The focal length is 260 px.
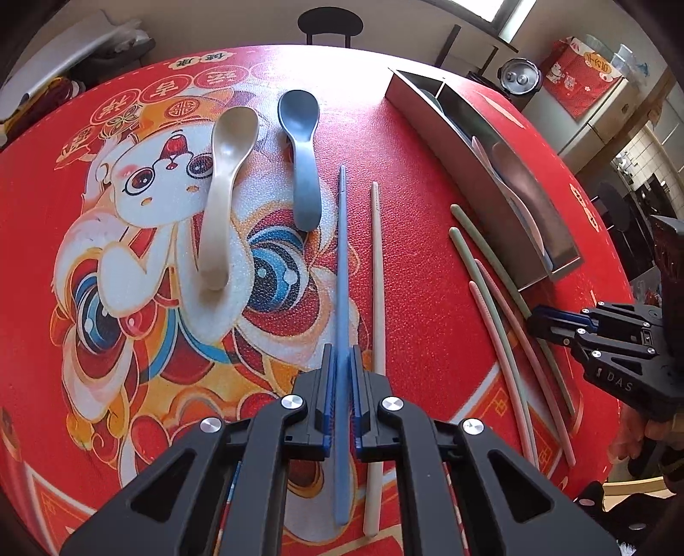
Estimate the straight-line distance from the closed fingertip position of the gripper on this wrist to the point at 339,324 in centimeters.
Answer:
1.5

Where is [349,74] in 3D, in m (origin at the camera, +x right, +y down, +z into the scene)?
(0.013, -0.284, 0.272)

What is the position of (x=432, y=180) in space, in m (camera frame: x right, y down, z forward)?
(0.080, -0.091, 0.207)

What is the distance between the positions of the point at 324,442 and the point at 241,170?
0.173m

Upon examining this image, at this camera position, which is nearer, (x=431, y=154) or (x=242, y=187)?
(x=242, y=187)

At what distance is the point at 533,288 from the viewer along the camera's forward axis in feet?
0.621

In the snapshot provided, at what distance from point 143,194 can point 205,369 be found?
0.431ft

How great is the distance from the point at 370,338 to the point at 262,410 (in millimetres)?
79

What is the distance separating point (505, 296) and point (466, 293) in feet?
0.140

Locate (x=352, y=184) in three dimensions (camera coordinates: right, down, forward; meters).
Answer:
(0.009, -0.073, 0.181)

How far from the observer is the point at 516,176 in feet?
0.716

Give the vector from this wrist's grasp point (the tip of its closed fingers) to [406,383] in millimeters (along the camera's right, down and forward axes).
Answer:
(36, 19, 3)

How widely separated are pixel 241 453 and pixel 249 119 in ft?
0.678

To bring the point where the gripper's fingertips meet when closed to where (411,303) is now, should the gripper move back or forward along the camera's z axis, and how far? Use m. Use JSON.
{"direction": "forward", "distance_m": 0.023}

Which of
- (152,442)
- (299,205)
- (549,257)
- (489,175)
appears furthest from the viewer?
(549,257)

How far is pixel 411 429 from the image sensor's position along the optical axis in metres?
0.065

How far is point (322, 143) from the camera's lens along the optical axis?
0.193 m

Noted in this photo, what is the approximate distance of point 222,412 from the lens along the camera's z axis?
107 mm

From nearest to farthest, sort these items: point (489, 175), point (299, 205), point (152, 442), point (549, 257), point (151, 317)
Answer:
point (152, 442) → point (151, 317) → point (299, 205) → point (489, 175) → point (549, 257)

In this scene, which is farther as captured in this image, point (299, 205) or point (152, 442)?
point (299, 205)

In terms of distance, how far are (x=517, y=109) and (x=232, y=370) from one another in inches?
84.09

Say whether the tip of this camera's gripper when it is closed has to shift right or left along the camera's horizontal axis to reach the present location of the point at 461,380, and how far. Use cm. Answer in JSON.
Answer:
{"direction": "right", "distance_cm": 7.5}

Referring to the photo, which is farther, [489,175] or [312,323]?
[489,175]

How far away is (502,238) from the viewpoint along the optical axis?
0.179 m

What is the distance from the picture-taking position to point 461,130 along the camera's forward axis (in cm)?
26.2

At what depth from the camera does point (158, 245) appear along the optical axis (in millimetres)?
130

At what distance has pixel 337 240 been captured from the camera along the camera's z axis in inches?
6.18
